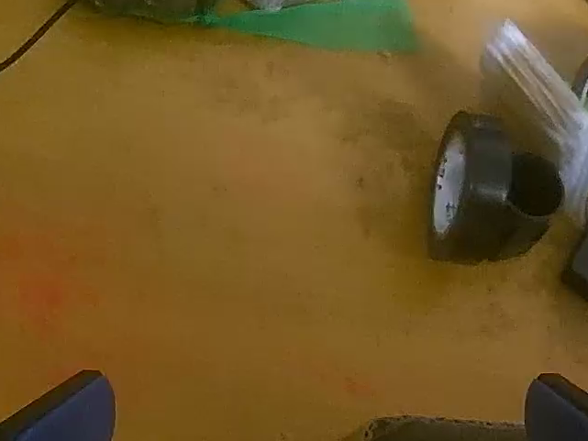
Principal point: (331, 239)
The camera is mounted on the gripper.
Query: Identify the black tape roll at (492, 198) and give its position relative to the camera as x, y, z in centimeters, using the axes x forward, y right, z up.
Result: (29.1, 7.4, 1.2)
